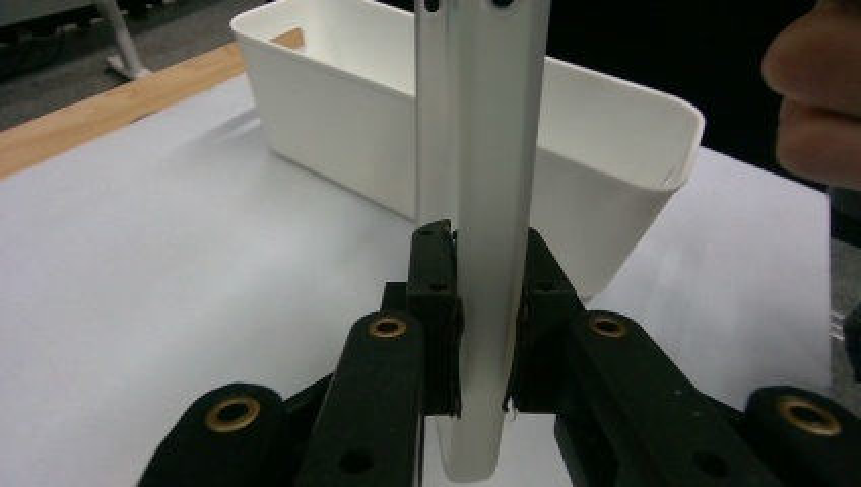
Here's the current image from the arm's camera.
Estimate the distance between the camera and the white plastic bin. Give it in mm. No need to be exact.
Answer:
roughly 251 mm
